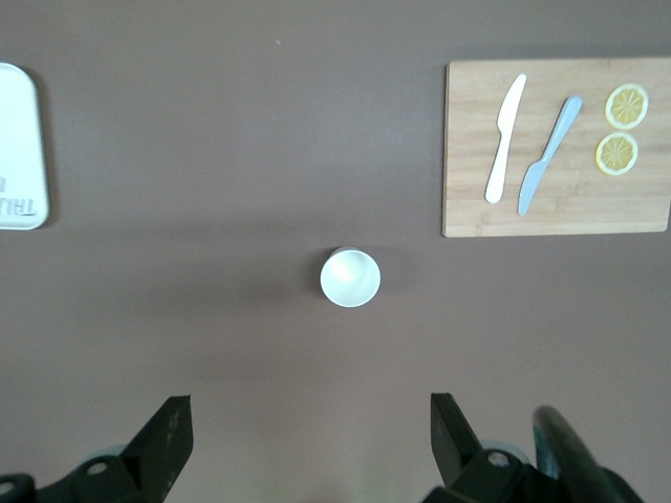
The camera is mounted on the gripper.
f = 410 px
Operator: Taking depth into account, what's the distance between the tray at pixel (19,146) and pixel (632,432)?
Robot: Estimated: 1041 millimetres.
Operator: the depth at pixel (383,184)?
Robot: The depth is 584 millimetres.
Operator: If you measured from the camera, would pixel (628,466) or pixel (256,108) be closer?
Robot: pixel (256,108)
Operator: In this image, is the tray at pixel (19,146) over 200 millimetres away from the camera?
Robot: yes
